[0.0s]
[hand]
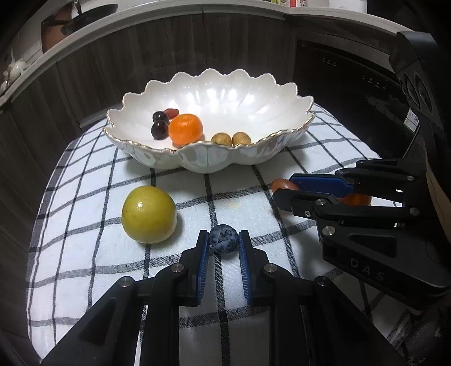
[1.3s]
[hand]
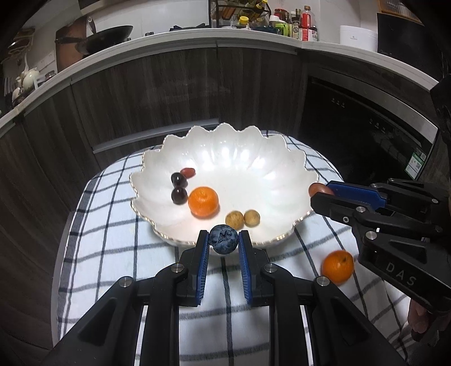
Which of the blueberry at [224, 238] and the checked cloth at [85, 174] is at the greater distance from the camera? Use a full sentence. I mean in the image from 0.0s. Seen from the camera, of the blueberry at [224, 238] and the checked cloth at [85, 174] the further one is the checked cloth.
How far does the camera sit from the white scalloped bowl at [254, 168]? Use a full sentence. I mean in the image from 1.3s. In camera coordinates, the white scalloped bowl at [254, 168] has a depth of 13.3 inches.
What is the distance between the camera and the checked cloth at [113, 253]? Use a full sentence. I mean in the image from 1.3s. The checked cloth at [113, 253] sits 8.3 inches from the camera.
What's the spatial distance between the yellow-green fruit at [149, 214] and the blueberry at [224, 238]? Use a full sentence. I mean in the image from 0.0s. The distance from the yellow-green fruit at [149, 214] to the blueberry at [224, 238] is 2.3 inches.
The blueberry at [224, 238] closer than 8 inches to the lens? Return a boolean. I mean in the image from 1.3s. true
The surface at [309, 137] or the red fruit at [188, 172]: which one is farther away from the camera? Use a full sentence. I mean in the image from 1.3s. Between the surface at [309, 137] and the red fruit at [188, 172], the greater distance from the camera belongs to the surface at [309, 137].
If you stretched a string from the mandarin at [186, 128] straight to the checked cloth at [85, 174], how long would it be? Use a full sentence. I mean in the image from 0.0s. The straight-line distance between the mandarin at [186, 128] and the checked cloth at [85, 174] is 6.8 inches.
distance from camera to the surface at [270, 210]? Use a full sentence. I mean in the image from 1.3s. The surface at [270, 210] has a depth from the camera of 10.3 inches.
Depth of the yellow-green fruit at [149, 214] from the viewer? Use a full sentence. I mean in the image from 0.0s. The distance from the camera to the yellow-green fruit at [149, 214] is 4.6 inches.
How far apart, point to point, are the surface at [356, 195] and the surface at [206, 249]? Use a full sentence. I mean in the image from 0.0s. The distance separating the surface at [356, 195] and the surface at [206, 249] is roughly 5.2 inches.
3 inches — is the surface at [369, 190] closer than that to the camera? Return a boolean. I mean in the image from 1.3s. false
